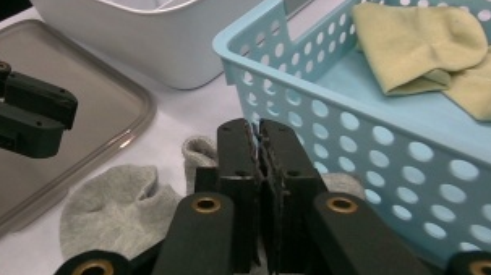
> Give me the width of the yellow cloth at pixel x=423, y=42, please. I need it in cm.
8.7 cm
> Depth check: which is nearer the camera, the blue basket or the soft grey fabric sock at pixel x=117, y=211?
The blue basket
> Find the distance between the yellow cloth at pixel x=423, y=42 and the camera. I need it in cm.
25.3 cm
